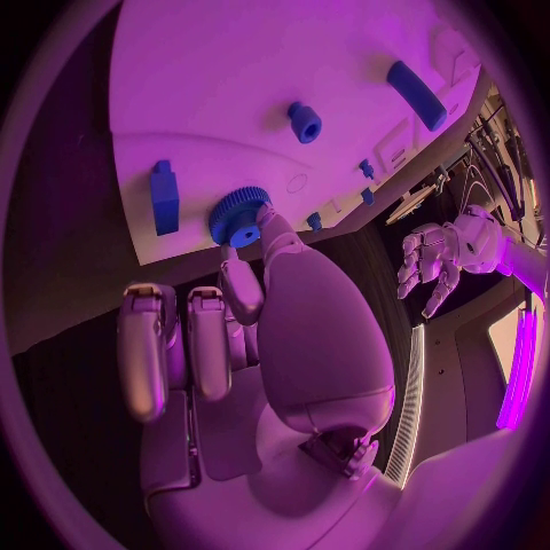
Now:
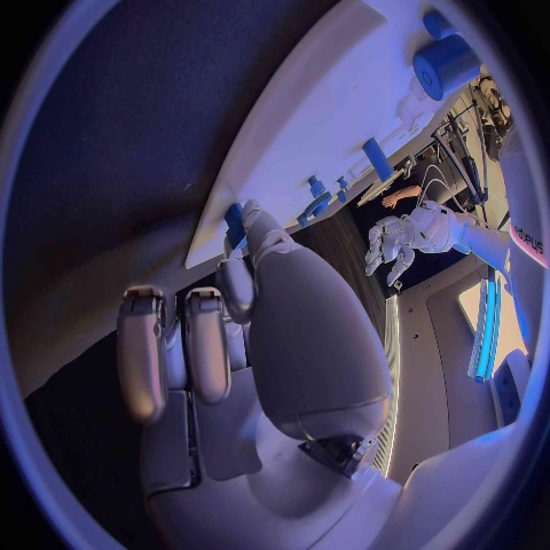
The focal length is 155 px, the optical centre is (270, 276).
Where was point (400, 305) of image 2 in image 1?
[427, 336]
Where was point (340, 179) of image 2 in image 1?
[364, 163]
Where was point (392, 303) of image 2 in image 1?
[418, 333]
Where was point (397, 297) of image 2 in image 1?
[423, 326]
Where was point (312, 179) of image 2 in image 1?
[296, 112]
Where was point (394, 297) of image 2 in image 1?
[421, 326]
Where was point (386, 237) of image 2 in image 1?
[425, 250]
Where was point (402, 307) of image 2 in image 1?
[429, 339]
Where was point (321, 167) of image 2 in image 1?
[314, 96]
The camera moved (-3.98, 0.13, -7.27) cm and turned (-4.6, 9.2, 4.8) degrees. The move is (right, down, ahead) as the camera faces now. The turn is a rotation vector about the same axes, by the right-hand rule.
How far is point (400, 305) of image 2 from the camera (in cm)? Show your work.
Same point in image 1: (427, 336)
Lens distortion: too large to triangulate
Depth: about 232.5 cm
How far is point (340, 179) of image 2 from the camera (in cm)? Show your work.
Same point in image 1: (364, 163)
Lens distortion: too large to triangulate
Depth: about 22.6 cm
